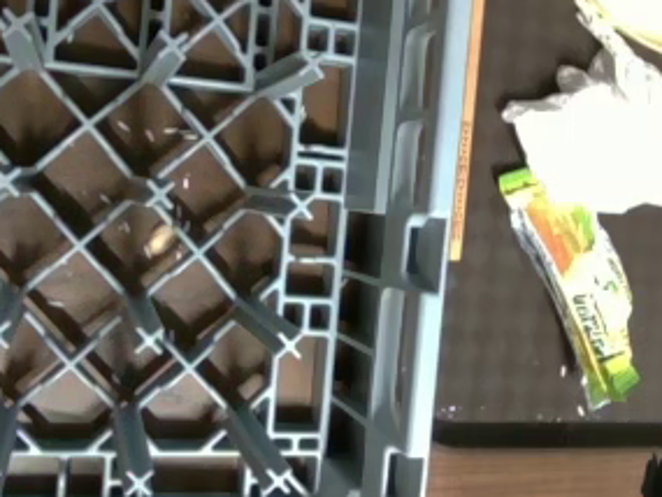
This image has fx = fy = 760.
| closest between point <642, 363> and point <66, 175> | point <66, 175> |
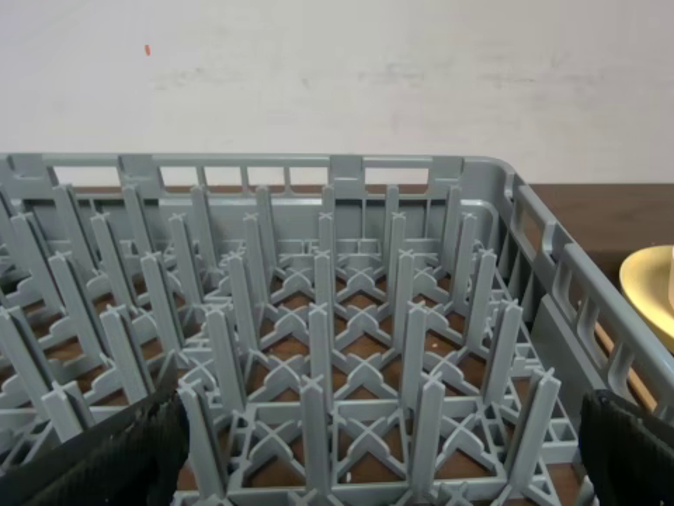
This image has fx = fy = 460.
| closest between point <618, 218> and point <504, 208> | point <504, 208> |
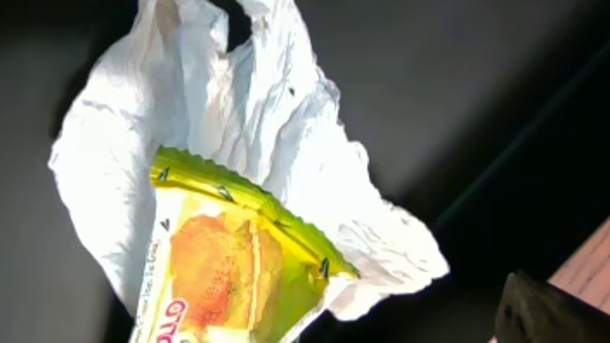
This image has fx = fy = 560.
| closest between point <9, 248> and point <487, 258> | point <9, 248> |
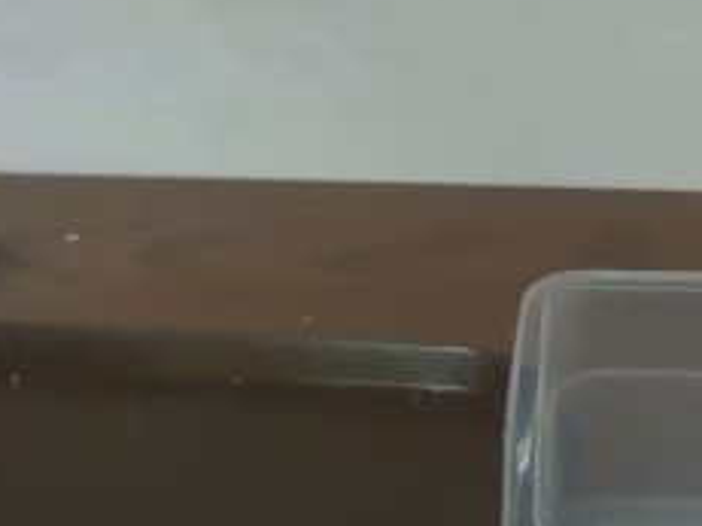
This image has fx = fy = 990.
| closest between point <265, 463> and point <524, 390> | point <524, 390> |
